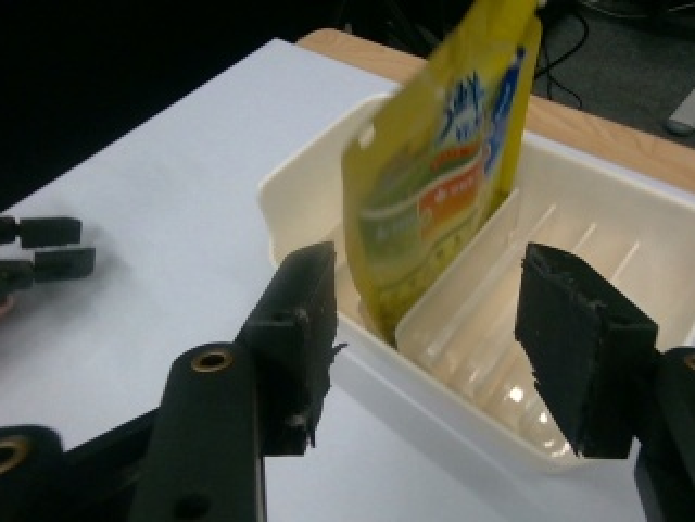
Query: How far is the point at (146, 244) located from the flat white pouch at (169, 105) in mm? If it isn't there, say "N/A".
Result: N/A
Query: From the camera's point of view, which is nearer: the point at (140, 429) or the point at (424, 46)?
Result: The point at (140, 429) is nearer.
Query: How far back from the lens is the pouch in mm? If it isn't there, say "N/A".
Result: The pouch sits about 208 mm away.
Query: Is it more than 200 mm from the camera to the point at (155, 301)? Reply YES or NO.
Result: YES
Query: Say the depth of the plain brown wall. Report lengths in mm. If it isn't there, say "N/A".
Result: N/A
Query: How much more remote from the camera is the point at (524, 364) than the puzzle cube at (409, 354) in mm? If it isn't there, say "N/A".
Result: N/A
